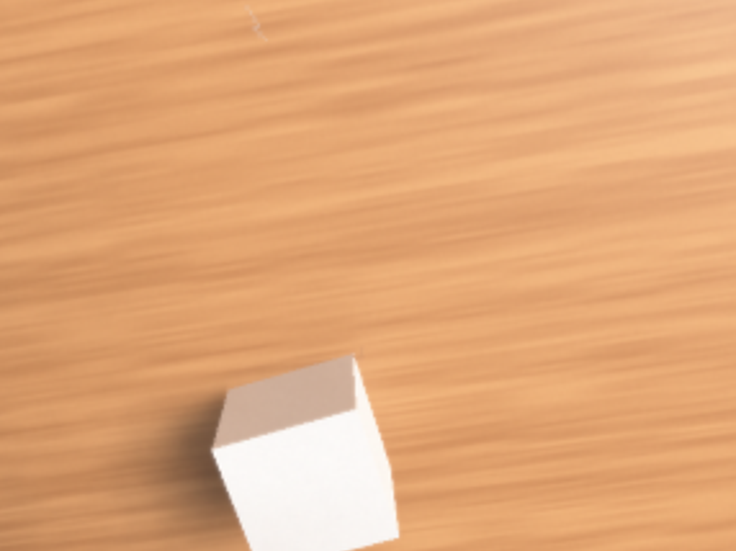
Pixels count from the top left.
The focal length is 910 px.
Question: Is point (636, 34) less than 22 cm away from where the picture was taken? Write 1 for yes and 0 for no.
Answer: 1

Question: depth from camera for the block at (304, 464)
Give it in cm.
Answer: 14.6 cm.

Question: I need to know: is point (21, 333) over 7 cm from the camera? Write 1 for yes and 0 for no.
Answer: 1

